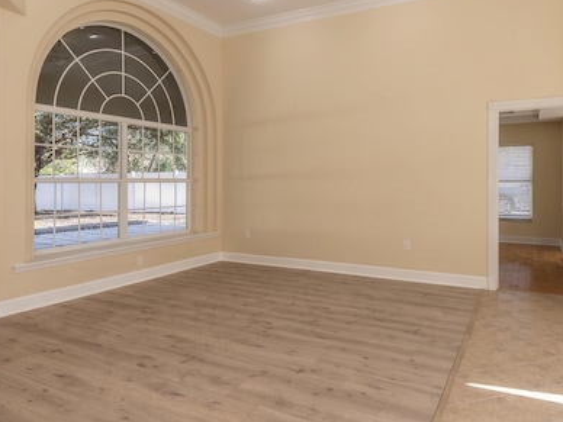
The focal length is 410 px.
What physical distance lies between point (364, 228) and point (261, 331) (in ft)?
7.50

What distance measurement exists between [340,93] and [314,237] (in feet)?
6.34

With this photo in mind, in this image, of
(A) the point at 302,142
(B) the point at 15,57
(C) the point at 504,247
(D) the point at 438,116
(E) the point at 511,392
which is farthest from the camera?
(C) the point at 504,247

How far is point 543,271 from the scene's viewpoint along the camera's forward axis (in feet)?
17.6

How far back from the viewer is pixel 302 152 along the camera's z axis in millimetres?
5573

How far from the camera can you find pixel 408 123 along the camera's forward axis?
477 cm

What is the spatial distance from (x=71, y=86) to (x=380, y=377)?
422cm

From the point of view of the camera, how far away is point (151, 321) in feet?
12.0

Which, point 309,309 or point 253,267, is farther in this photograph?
point 253,267

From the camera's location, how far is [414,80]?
15.4 feet

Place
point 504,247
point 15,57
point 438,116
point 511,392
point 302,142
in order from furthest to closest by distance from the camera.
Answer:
1. point 504,247
2. point 302,142
3. point 438,116
4. point 15,57
5. point 511,392

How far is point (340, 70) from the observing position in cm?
518

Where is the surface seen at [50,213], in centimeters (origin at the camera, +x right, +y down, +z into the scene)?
(-236, 1, 445)

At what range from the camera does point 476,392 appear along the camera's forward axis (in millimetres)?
2334

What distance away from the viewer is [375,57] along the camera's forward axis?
4.92 meters

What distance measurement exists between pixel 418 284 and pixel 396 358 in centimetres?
210

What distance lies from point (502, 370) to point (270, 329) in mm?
1683

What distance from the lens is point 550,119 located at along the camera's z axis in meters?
7.53

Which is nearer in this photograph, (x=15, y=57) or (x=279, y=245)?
(x=15, y=57)

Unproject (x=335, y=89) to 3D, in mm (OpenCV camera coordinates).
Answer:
(726, -1604, 5240)

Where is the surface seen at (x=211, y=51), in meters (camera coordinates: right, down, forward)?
(-1.02, -2.36, 5.98)

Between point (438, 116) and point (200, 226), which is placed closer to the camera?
point (438, 116)

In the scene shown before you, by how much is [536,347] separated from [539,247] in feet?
18.4
